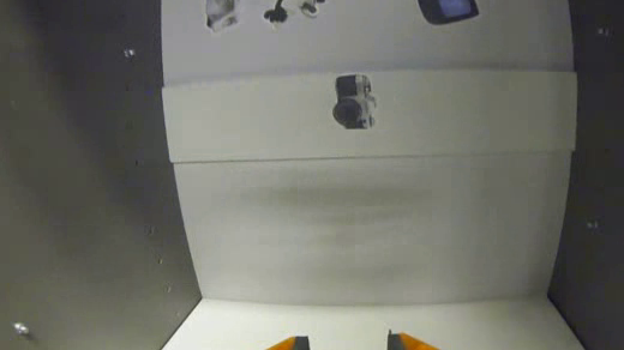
So how far away from us is the surface at (131, 231) in this picture? Measure in millimeters. A rough figure will do. Tell me briefly.
I'd estimate 273 mm.
Estimate depth: the surface at (364, 192). Measure in millimeters. A rough figure will do. Tell me briefly.
Approximately 308 mm.
Checking: how far is the surface at (304, 236) from my camera right now? Measure in millimeters. A rough figure will do. Tell me briefly.
Close to 328 mm.
